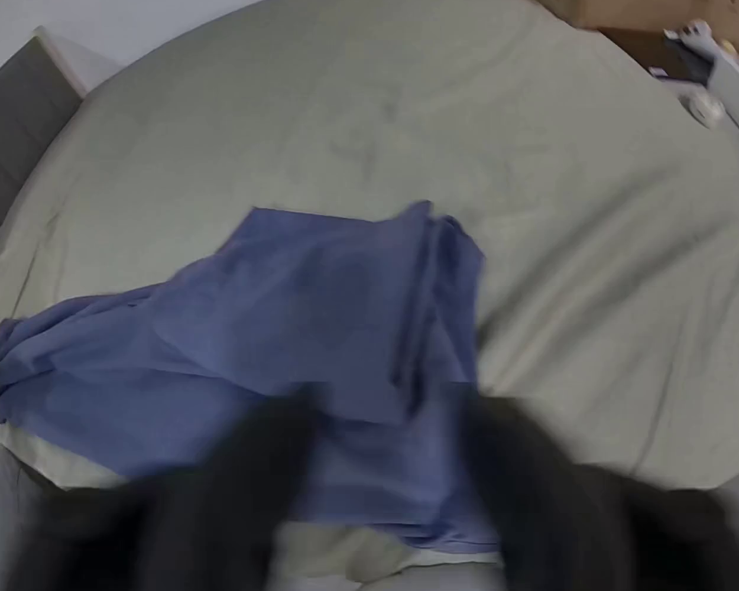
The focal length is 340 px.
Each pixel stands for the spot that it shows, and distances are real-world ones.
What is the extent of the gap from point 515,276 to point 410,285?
76mm

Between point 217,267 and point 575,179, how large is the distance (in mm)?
316

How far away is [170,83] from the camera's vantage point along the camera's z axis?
52.5 cm

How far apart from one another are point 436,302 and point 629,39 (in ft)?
1.838

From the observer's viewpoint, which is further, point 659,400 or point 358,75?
point 358,75

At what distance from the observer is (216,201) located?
0.316 m

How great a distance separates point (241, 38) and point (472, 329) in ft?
2.453

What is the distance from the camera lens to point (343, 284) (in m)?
0.233

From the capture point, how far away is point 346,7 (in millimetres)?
500

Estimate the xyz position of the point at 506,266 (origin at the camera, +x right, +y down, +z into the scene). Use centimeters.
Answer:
(9.7, -1.9, 22.5)

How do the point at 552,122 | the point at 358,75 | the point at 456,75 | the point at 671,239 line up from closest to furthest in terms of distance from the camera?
the point at 671,239
the point at 552,122
the point at 456,75
the point at 358,75

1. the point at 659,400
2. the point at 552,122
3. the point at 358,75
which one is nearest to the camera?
the point at 659,400

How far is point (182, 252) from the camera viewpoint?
0.296 meters

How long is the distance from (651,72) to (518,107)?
0.818 feet

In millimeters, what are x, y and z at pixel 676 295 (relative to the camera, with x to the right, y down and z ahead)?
(228, 9, 182)

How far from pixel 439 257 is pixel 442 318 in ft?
0.138

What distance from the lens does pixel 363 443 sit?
19.0cm

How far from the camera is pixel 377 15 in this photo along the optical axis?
45.3cm

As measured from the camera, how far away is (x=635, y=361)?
0.176m

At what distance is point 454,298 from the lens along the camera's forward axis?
21.3 centimetres

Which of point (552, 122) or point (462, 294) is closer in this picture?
point (462, 294)

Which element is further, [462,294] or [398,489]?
[462,294]

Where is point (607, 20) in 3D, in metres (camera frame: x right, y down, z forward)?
(0.392, -0.434, 0.324)
